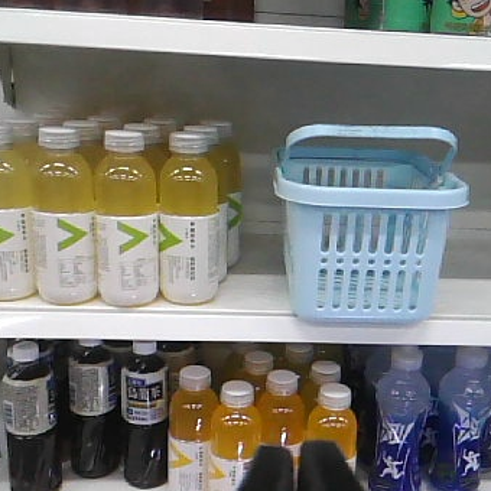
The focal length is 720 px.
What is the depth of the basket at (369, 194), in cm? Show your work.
True size ≈ 20.3 cm
Edge pixels: (367, 321), (371, 126)
Apparent size = √((371 - 367)² + (321 - 126)²) = 195 px
Distance = focal length · true size / apparent size = 720 · 20.3 / 195 = 75.0 cm
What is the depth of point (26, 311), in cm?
77.5
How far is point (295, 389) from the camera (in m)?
0.91
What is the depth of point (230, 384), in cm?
87.8
